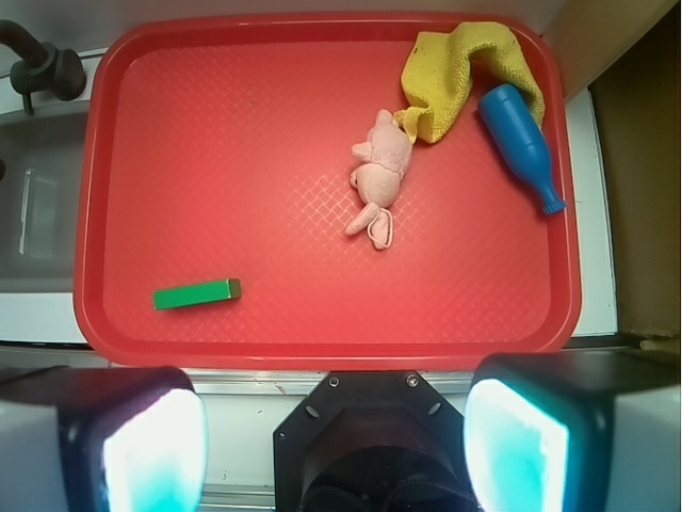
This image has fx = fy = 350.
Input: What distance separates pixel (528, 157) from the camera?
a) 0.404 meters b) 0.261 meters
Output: b
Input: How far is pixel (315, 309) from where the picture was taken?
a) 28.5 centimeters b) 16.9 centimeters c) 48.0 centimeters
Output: a
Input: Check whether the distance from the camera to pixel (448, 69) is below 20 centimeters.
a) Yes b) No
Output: b
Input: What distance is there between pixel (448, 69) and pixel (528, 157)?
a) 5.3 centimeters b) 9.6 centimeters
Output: b
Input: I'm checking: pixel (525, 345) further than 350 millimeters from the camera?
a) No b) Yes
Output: a
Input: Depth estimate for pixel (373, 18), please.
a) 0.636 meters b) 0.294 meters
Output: b
